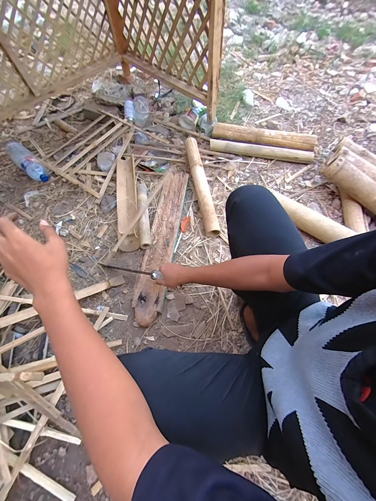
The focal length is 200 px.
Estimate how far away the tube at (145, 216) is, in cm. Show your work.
Opposite edges: (140, 182), (145, 249)
True size ≈ 29.5 cm
Apparent size = √((145 − 140)² + (249 − 182)²) = 67 px
Depth = focal length × true size / apparent size = 200 × 29.5 / 67 = 88.1 cm
